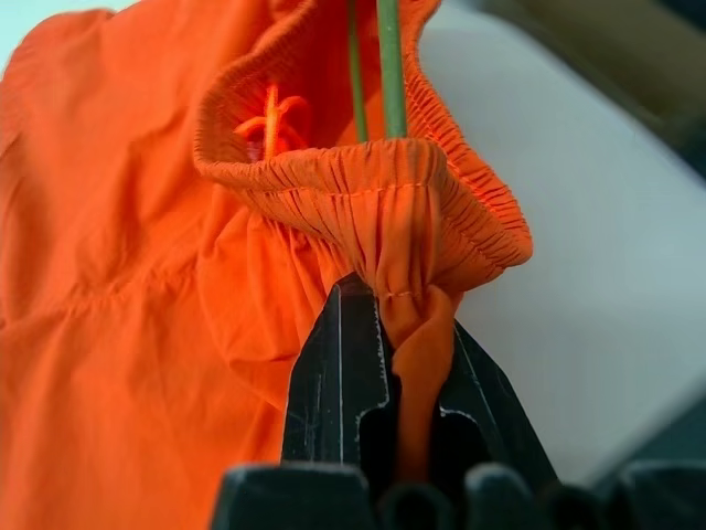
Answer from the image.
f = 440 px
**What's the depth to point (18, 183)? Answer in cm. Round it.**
24 centimeters.

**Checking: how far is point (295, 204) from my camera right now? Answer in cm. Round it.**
8 centimeters.

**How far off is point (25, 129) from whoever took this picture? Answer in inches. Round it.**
10 inches.

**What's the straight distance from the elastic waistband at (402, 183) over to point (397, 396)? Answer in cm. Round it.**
3 centimeters.

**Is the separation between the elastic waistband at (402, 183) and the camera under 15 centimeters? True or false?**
True.

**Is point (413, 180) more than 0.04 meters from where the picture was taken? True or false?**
True.

